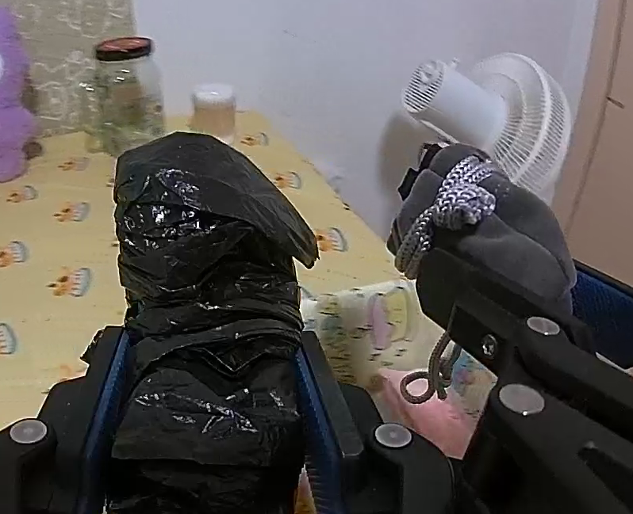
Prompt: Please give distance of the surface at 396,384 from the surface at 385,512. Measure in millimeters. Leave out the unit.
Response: 211

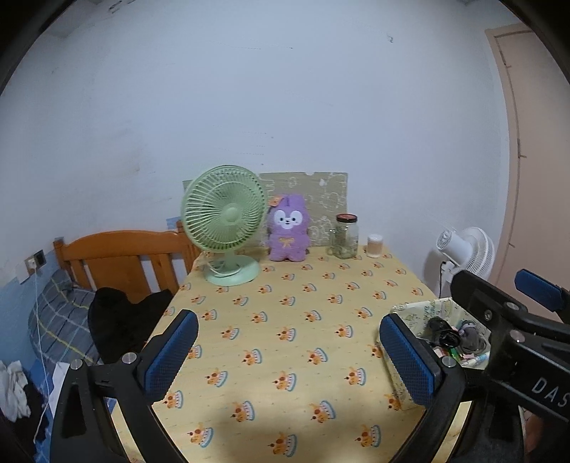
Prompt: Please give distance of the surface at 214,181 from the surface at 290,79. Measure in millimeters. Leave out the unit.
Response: 499

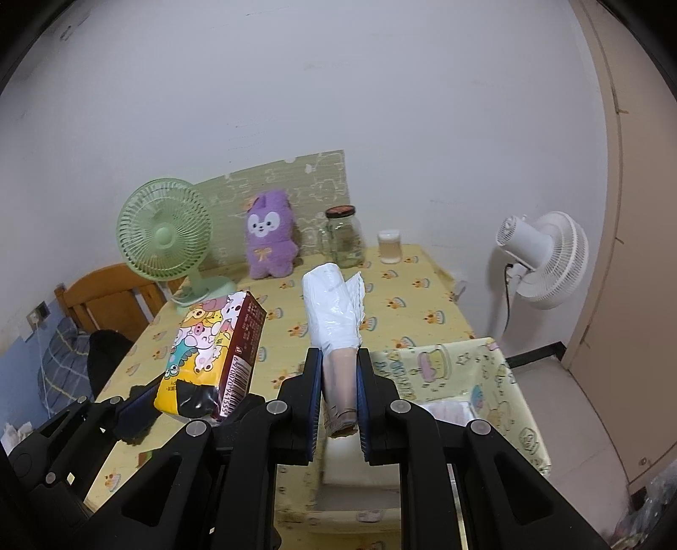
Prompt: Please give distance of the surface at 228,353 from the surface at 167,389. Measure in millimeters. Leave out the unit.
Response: 40

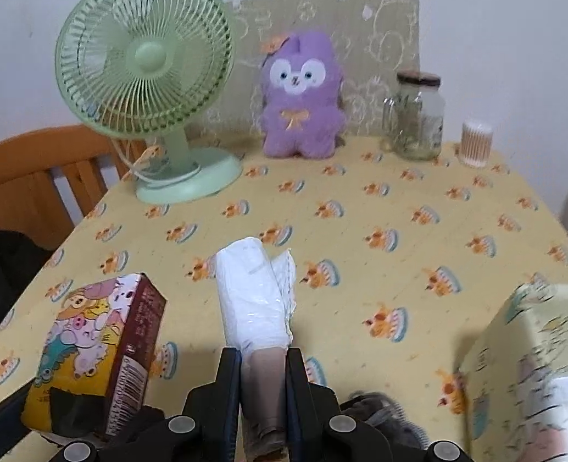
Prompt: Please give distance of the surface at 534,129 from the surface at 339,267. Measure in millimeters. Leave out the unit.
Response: 607

